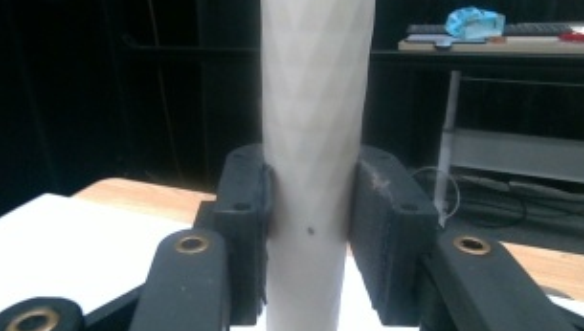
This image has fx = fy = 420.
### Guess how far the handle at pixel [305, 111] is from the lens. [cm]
roughly 8.8 cm

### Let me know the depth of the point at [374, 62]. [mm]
roughly 1042 mm

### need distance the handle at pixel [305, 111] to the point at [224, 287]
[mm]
roughly 41 mm

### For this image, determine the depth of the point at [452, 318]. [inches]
roughly 2.5 in

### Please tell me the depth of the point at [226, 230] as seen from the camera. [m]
roughly 0.076 m

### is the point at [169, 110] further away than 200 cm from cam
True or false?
false

